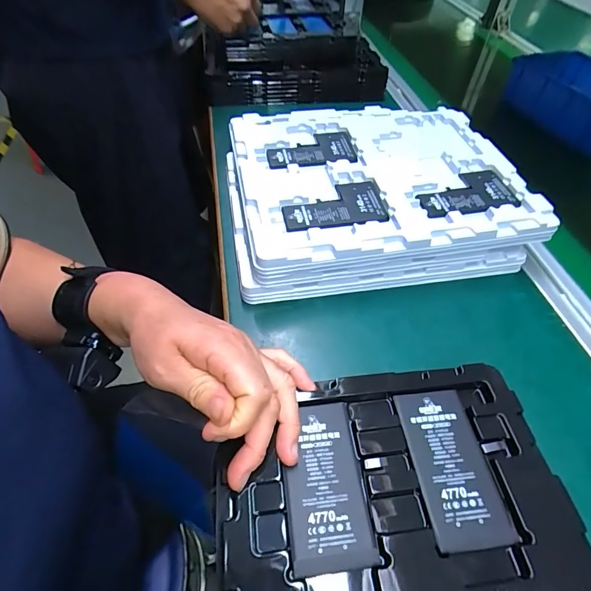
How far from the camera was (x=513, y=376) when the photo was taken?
301 mm

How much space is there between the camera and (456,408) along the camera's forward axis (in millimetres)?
276

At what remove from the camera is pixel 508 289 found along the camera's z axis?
0.361 meters

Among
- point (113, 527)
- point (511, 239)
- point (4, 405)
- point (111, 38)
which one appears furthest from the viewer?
point (111, 38)

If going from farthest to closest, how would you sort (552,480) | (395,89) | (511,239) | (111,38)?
(395,89) → (111,38) → (511,239) → (552,480)

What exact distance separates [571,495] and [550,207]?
9.59 inches

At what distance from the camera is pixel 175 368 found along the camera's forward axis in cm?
23.1

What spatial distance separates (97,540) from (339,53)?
2.375 feet

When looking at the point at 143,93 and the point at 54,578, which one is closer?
the point at 54,578

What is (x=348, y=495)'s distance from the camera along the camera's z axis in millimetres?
238

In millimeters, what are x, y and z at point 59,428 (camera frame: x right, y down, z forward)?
(-148, 83, 233)

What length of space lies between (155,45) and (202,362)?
495 mm

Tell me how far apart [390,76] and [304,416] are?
22.44 inches

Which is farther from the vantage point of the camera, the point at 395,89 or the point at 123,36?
the point at 395,89

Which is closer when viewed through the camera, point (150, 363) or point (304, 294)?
point (150, 363)

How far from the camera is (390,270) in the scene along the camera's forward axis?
34.1 centimetres

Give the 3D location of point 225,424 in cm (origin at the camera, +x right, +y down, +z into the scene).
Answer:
(-4.1, 7.6, 21.8)

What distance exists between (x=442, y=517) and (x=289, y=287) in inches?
7.97

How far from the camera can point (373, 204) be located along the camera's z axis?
35.1cm

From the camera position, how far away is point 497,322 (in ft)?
1.106

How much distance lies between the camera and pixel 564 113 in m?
0.563

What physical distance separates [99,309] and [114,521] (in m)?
0.158

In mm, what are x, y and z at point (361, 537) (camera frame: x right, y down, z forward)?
(40, 146, 224)
